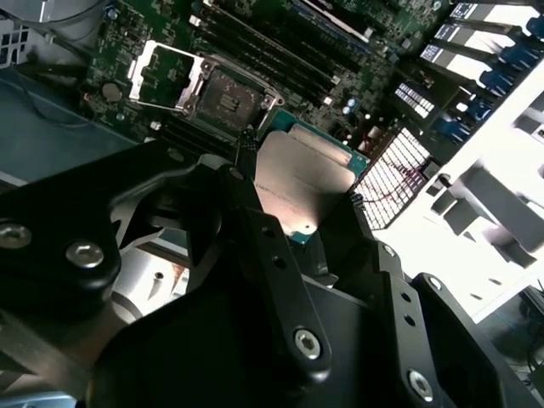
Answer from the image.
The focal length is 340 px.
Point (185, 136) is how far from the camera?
approx. 382 millimeters
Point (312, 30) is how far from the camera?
approx. 325 millimeters
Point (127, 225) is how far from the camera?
approx. 91 millimeters
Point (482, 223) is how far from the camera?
approx. 461 millimeters
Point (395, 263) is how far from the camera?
approx. 113 millimeters
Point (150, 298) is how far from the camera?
approx. 461 millimeters
